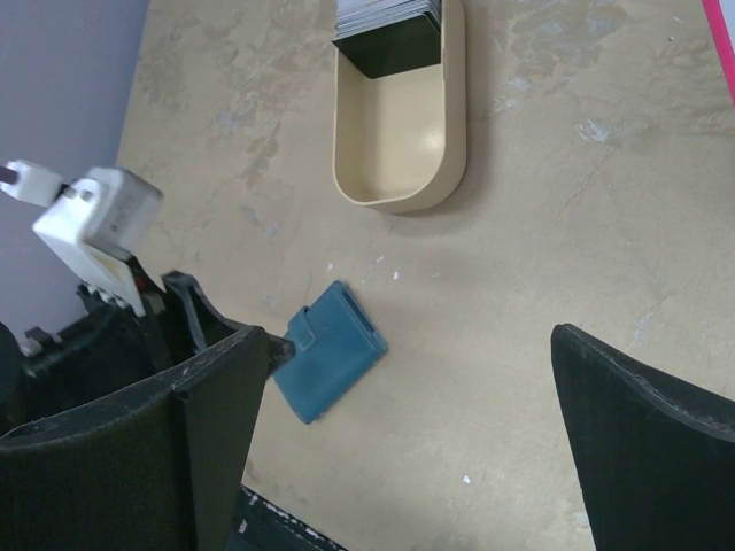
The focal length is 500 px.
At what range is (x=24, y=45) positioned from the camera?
637mm

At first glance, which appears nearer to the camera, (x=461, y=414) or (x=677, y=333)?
(x=677, y=333)

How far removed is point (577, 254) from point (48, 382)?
31.1 centimetres

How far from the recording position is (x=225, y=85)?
573 mm

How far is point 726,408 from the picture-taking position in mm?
79

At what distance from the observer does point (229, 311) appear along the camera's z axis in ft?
1.74

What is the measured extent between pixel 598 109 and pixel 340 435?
32.3 centimetres

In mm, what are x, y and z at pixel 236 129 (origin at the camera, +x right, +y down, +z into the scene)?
(-140, -157, 554)

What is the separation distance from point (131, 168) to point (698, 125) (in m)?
0.64

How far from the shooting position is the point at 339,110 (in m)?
0.42

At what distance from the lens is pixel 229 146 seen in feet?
1.83

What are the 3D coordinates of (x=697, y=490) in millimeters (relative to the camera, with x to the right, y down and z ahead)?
(49, 32, 68)

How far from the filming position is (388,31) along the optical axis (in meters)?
0.38

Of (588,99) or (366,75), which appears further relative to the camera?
(366,75)

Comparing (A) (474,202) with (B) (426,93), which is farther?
(B) (426,93)

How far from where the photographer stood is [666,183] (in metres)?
0.29

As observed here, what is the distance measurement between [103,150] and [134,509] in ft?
2.47
